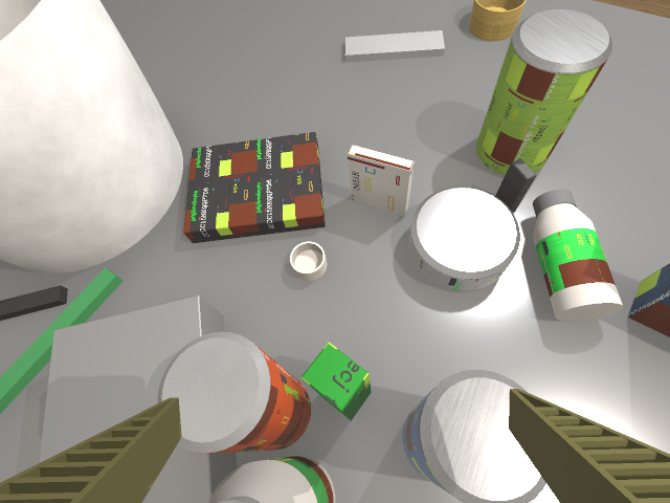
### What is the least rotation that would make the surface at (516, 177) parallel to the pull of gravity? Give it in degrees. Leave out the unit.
1

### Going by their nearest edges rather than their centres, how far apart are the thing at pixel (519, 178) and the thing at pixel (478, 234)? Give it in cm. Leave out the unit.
1.3

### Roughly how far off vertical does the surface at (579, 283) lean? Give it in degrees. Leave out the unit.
62

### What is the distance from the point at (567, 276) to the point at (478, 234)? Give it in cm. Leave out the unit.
6.8

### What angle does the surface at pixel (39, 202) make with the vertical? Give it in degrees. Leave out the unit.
3

